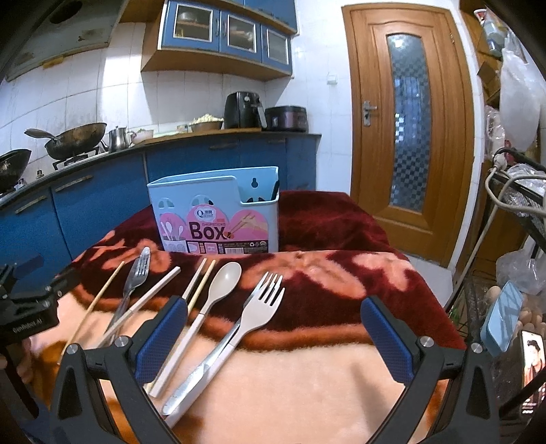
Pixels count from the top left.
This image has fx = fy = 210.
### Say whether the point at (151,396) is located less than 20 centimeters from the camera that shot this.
Yes

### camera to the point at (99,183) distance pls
50.3 centimeters

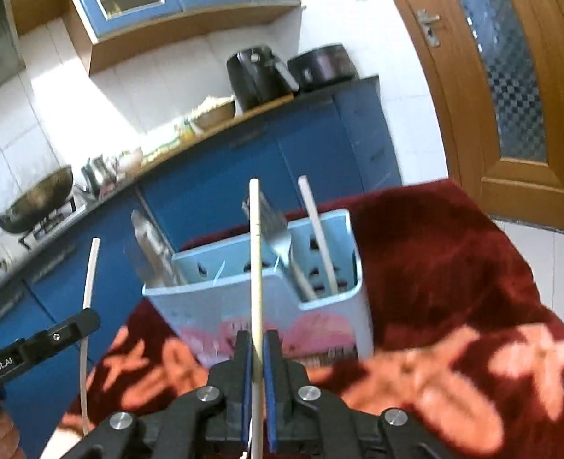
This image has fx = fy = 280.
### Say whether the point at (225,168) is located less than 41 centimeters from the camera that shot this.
No

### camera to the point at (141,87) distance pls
103.5 centimeters

